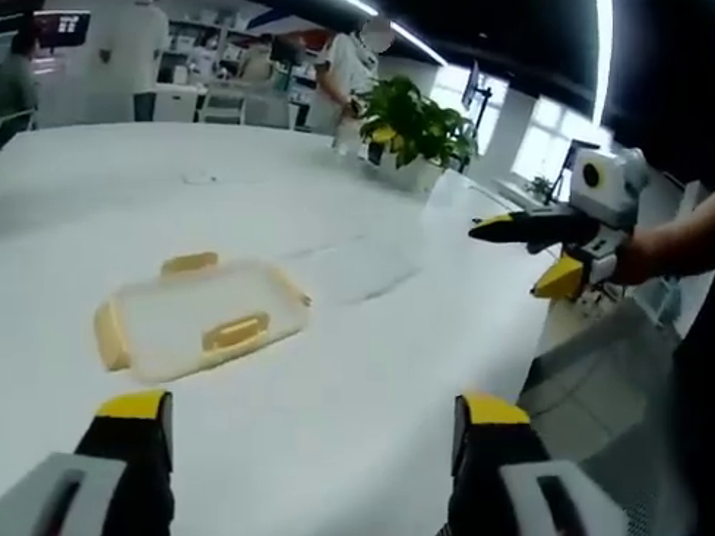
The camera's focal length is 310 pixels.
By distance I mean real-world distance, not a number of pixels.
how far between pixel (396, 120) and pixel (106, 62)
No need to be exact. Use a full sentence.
The real-world distance between pixel (396, 120) and pixel (106, 62) is approximately 228 cm.
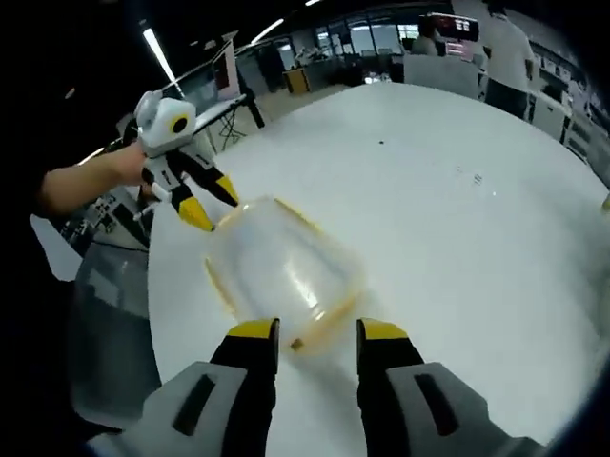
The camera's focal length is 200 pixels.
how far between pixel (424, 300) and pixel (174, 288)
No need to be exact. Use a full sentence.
The real-world distance between pixel (424, 300) and pixel (174, 288) is approximately 38 cm.
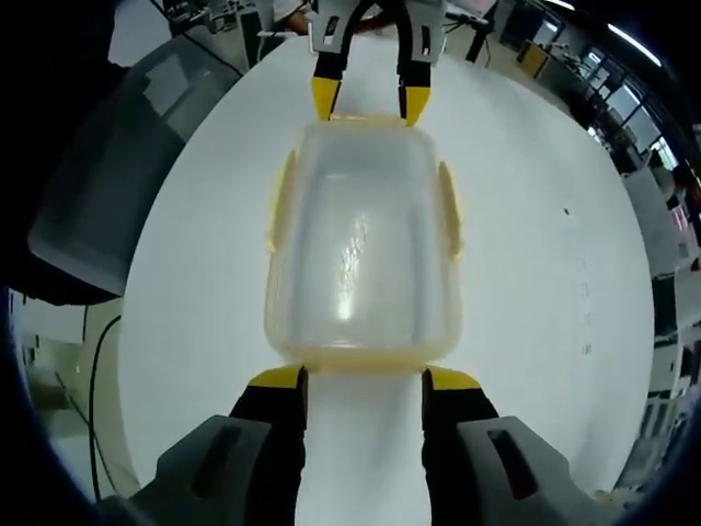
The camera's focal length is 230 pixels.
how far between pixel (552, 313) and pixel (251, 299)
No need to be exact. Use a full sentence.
The real-world distance between pixel (552, 313) and pixel (251, 299) is approximately 32 cm.
